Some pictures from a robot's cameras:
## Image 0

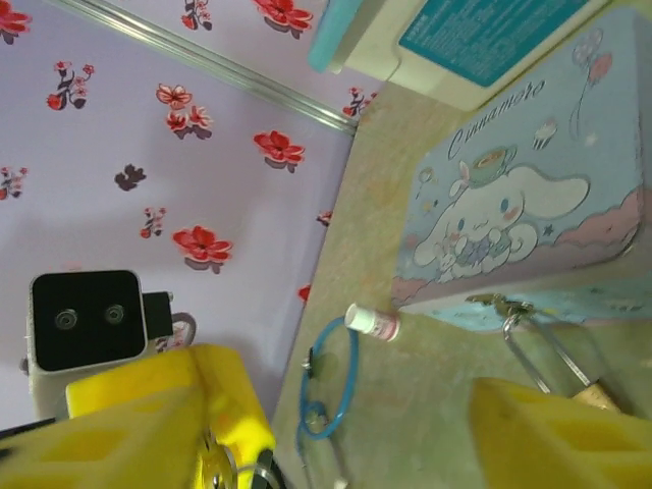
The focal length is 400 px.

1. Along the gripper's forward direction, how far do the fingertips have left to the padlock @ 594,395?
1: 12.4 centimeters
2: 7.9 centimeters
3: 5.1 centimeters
2
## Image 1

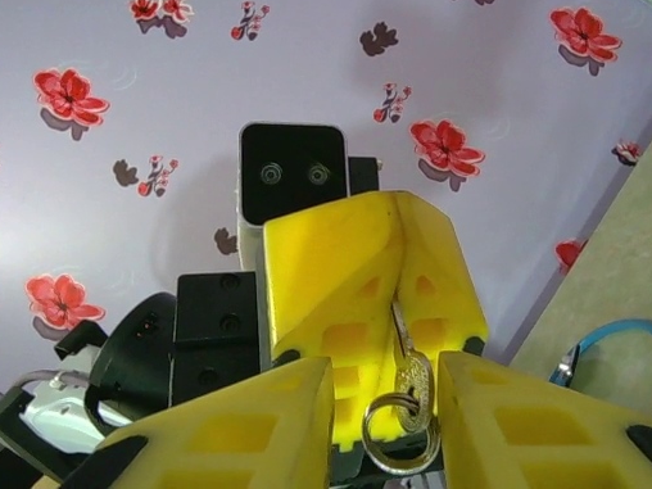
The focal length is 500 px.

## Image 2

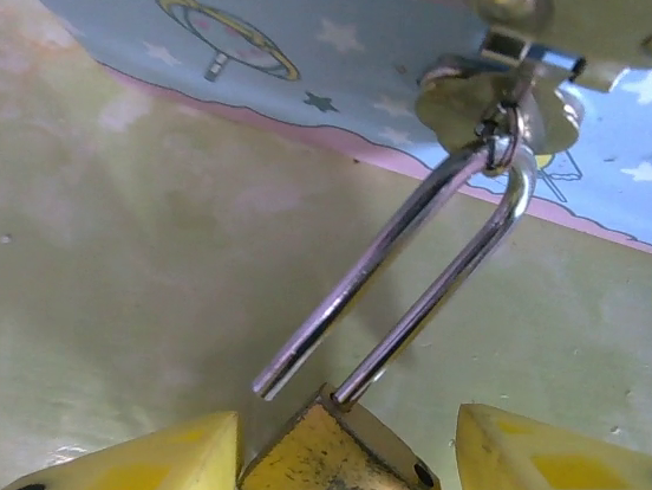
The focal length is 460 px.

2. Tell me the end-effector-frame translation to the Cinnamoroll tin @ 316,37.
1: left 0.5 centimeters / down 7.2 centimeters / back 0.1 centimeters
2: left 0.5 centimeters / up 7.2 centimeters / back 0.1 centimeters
2
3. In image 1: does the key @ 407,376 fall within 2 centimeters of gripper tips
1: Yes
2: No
1
